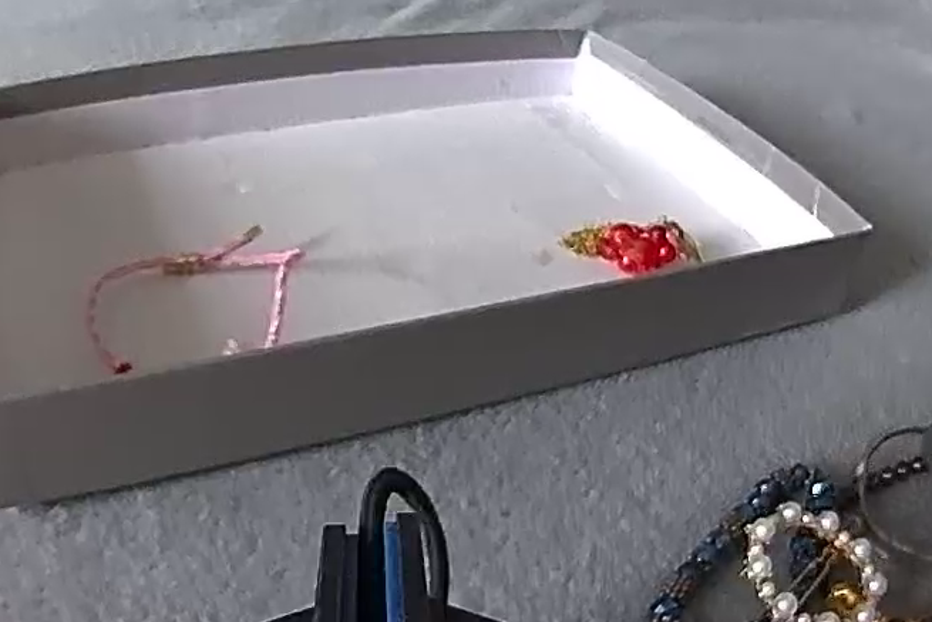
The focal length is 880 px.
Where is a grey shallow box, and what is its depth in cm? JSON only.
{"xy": [426, 168], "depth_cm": 34.5}
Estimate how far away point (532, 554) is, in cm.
20.0
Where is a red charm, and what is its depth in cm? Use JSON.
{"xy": [631, 246], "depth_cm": 29.0}
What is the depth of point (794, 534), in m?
0.207
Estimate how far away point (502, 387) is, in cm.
23.5
